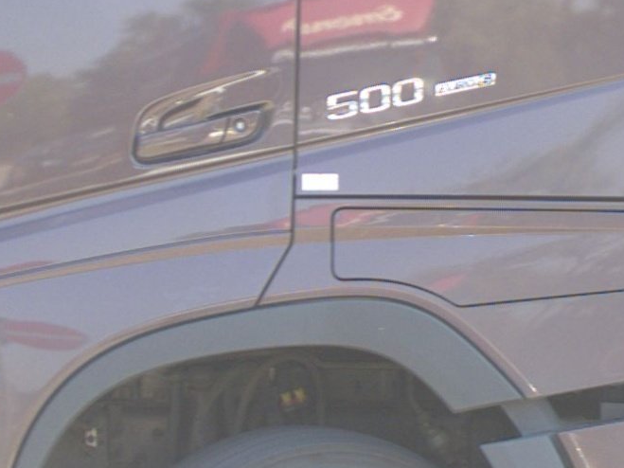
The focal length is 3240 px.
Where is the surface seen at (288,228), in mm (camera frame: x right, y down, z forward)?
(-53, -12, 7124)

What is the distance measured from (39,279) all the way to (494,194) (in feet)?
3.34

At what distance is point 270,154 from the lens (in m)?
7.12

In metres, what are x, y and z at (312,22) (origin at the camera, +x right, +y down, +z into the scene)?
(0.00, -0.46, 7.11)

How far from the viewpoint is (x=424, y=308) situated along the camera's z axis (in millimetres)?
7108

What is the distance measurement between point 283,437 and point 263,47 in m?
1.03

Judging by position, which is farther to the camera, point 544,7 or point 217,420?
point 217,420

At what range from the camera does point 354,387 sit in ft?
25.2

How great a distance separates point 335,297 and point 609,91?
0.75 metres

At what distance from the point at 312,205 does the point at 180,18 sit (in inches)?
19.8

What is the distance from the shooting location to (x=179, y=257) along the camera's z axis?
712cm

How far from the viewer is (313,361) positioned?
7.01m

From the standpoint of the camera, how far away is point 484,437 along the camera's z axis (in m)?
7.84

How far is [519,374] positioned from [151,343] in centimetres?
81

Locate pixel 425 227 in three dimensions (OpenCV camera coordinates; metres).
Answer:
(0.25, -0.01, 7.10)

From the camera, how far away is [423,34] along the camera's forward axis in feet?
23.4

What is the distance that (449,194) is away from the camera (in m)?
7.09

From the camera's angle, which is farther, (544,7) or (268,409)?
(268,409)

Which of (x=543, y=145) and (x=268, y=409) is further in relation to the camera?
(x=268, y=409)

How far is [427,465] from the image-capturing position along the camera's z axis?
7.10m

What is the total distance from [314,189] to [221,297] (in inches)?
12.4
